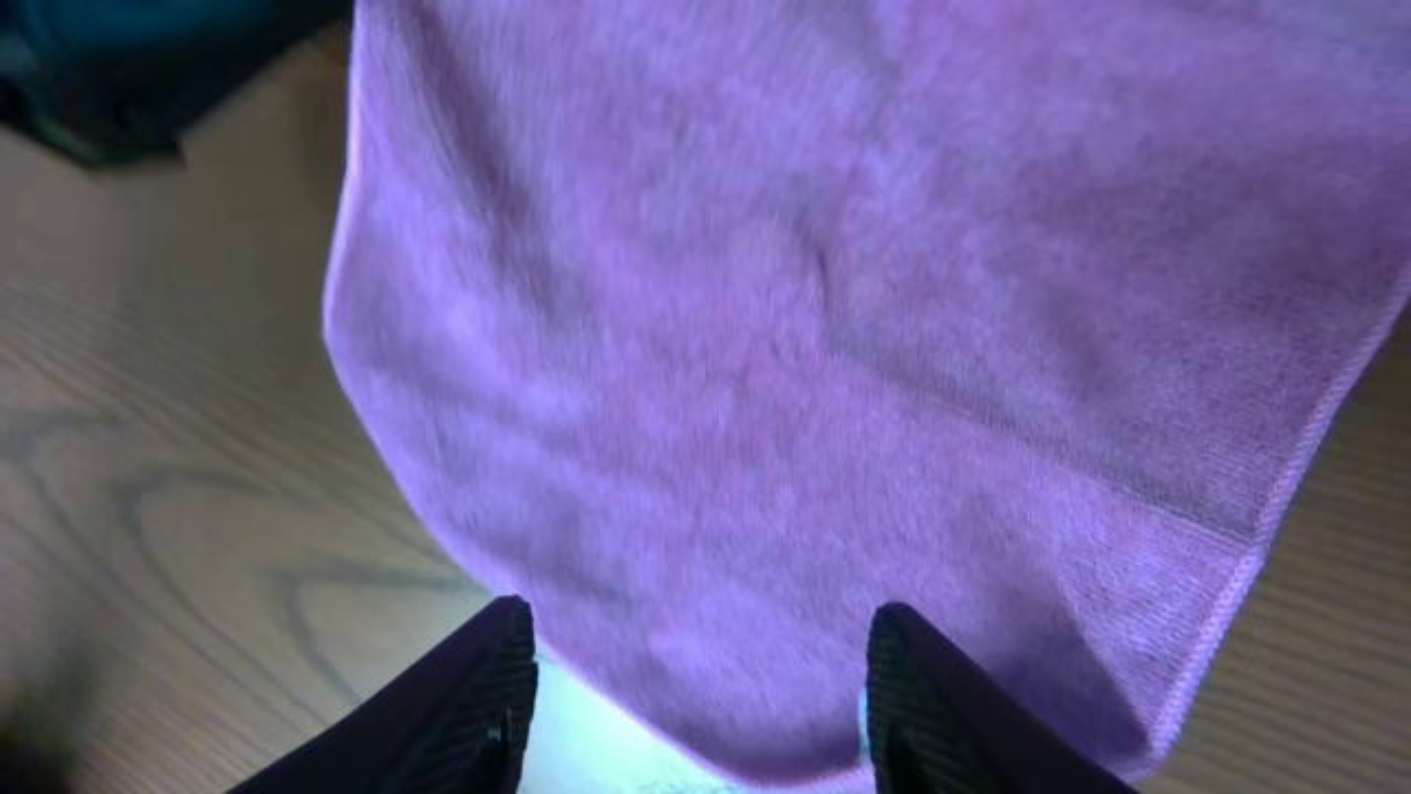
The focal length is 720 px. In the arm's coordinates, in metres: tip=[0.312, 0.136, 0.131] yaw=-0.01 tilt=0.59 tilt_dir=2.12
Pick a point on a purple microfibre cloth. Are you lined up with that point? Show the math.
Purple microfibre cloth: pixel (865, 305)
Where the gripper would land: (848, 528)
Gap right in the picture ≈ 0.006 m
Gap up in the picture ≈ 0.071 m
Picture right, in the arm's axes = (cos(yaw), sin(yaw)) = (cos(-0.01), sin(-0.01)) = (1.000, -0.010)
Picture up, in the arm's axes = (-sin(yaw), cos(yaw)) = (0.010, 1.000)
Move = gap right * picture right + gap up * picture up = 0.006 * (1.000, -0.010) + 0.071 * (0.010, 1.000) = (0.007, 0.071) m
Target = tip + move = (0.312, 0.136) + (0.007, 0.071) = (0.319, 0.207) m
Length of the move = sqrt(0.007^2 + 0.071^2) = 0.071 m
Lined up (within 0.02 m)? 0.071 >= 0.02, so no
